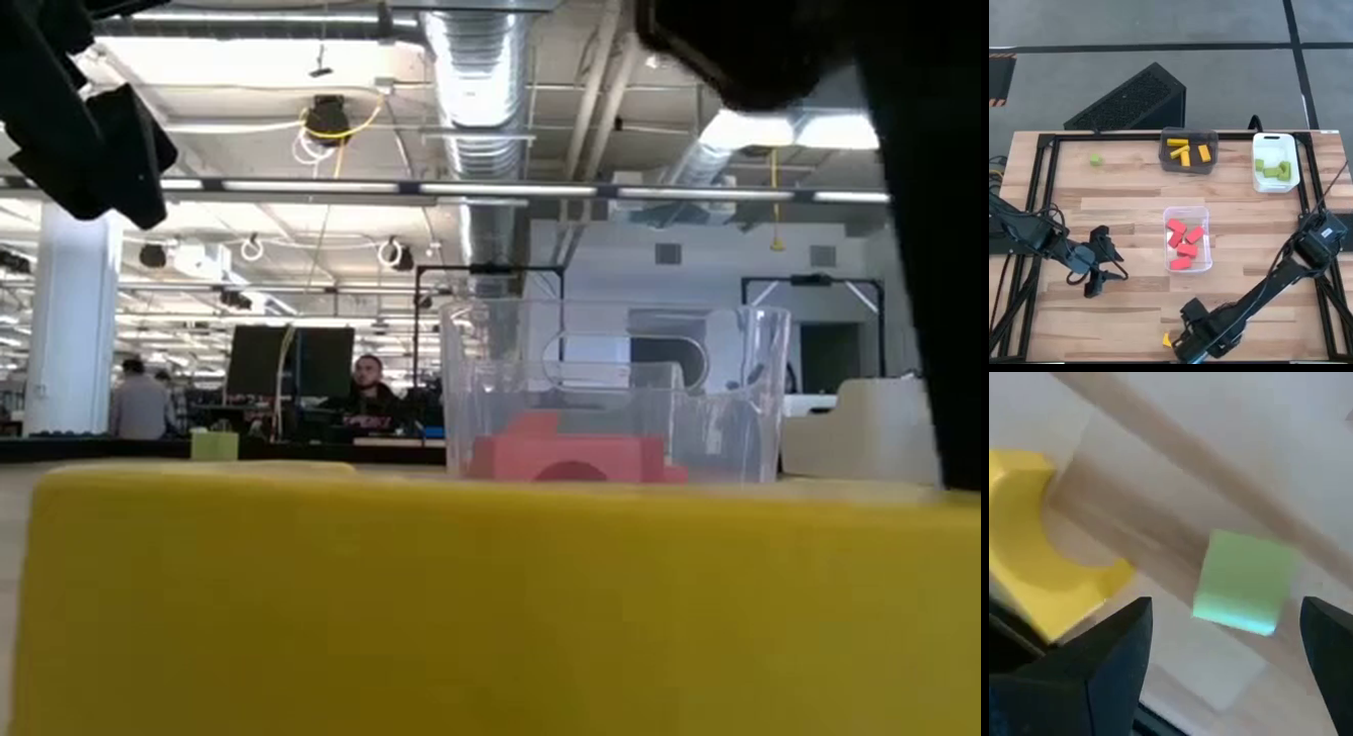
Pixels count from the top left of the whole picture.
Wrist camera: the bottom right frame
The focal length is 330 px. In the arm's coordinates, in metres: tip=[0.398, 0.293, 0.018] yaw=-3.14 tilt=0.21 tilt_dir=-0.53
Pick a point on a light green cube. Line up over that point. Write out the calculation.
Light green cube: pixel (1244, 582)
Spot straight below the gripper: (1230, 607)
Gap right in the picture ≈ 0.004 m
Gap up in the picture ≈ 0.007 m
Picture right, in the arm's axes = (cos(yaw), sin(yaw)) = (cos(-3.14), sin(-3.14)) = (-1.000, -0.002)
Picture up, in the arm's axes = (-sin(yaw), cos(yaw)) = (0.002, -1.000)
Move = gap right × picture right + gap up × picture up = 0.004 × (-1.000, -0.002) + 0.007 × (0.002, -1.000) = (-0.004, -0.007) m
Target = tip + move = (0.398, 0.293) + (-0.004, -0.007) = (0.394, 0.286) m
Distance to move = √((-0.004)² + (-0.007)²) = 0.008 m
Already lined up (within 0.02 m)? 0.008 < 0.02, so yes
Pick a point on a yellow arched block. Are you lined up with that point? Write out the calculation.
Yellow arched block: pixel (1029, 541)
Spot straight below the gripper: (1230, 607)
Gap right in the picture ≈ -0.080 m
Gap up in the picture ≈ 0.019 m
Picture right, in the arm's axes = (cos(yaw), sin(yaw)) = (cos(-3.14), sin(-3.14)) = (-1.000, -0.002)
Picture up, in the arm's axes = (-sin(yaw), cos(yaw)) = (0.002, -1.000)
Move = gap right × picture right + gap up × picture up = -0.080 × (-1.000, -0.002) + 0.019 × (0.002, -1.000) = (0.080, -0.019) m
Target = tip + move = (0.398, 0.293) + (0.080, -0.019) = (0.478, 0.274) m
Distance to move = √(0.080² + (-0.019)²) = 0.082 m
Lined up (within 0.02 m)? 0.082 ≥ 0.02, so no
